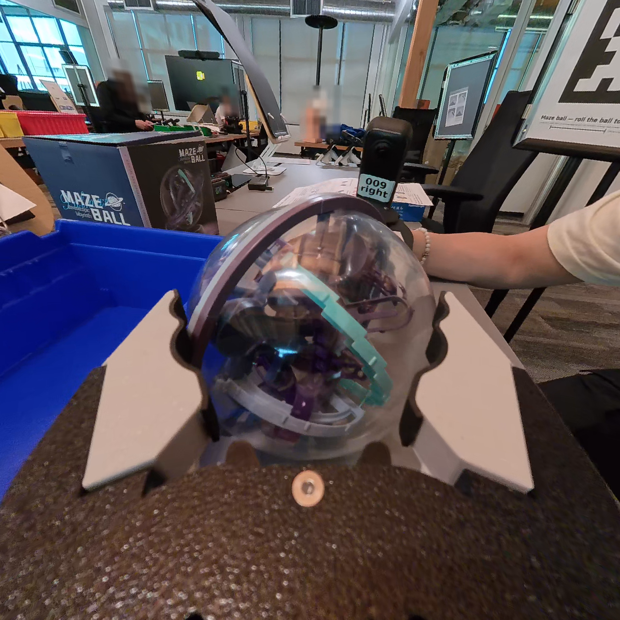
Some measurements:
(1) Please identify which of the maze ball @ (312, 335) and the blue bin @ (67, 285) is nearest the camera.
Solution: The maze ball.
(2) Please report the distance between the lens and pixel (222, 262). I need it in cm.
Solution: ~11.8 centimetres.
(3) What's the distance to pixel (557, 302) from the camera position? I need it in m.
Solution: ~1.830 metres.
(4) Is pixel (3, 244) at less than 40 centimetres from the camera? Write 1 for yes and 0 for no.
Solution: 1
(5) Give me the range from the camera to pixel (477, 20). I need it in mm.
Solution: ~4741 millimetres.
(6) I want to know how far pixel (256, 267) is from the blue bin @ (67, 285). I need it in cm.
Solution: ~28.9 centimetres.
